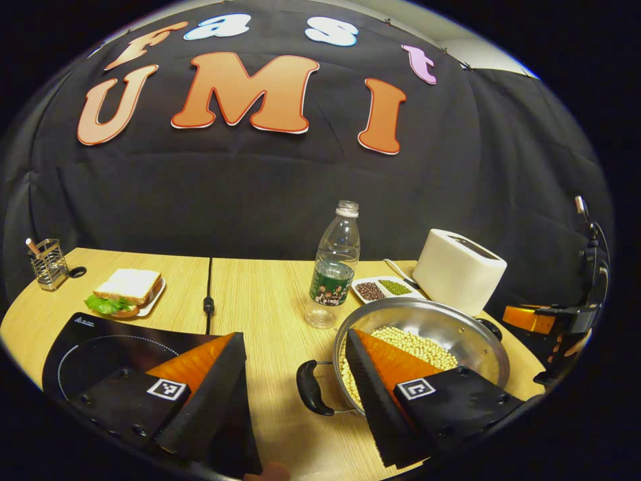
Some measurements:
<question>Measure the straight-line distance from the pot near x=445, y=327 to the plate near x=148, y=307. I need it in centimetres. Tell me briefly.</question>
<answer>51.1cm or so.</answer>
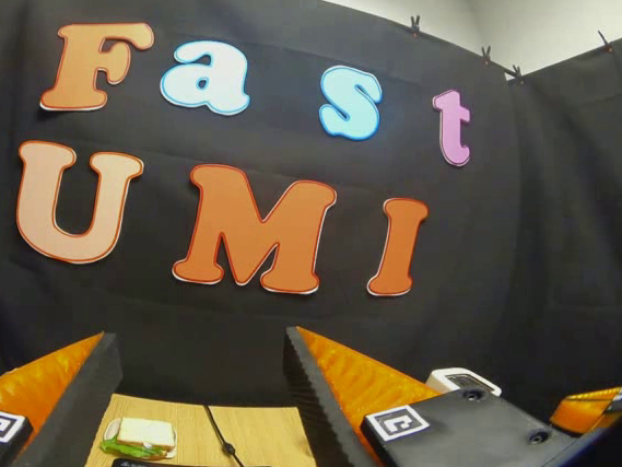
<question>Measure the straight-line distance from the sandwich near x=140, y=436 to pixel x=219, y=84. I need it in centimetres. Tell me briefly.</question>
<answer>93.5cm or so.</answer>
